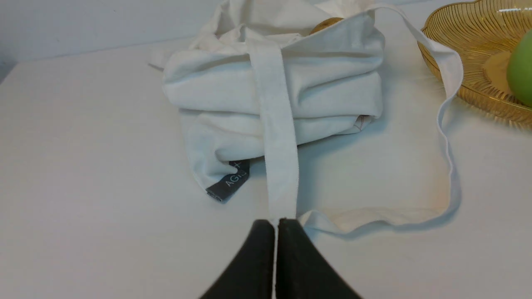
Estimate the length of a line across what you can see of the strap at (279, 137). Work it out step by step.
Actual size ~ 2.4 cm
Edge pixels: (263, 140), (295, 136)
Size in the image = sqrt((295 - 263)**2 + (140 - 136)**2) = 32 px
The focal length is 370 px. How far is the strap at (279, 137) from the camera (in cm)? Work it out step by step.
Distance = focal length * actual size / size in the image = 370 * 2.4 / 32 = 27.8 cm
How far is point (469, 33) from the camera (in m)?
0.437
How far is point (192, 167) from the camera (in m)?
0.310
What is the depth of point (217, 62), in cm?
28.8
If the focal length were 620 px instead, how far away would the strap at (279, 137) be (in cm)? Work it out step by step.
Distance = focal length * actual size / size in the image = 620 * 2.4 / 32 = 46.5 cm
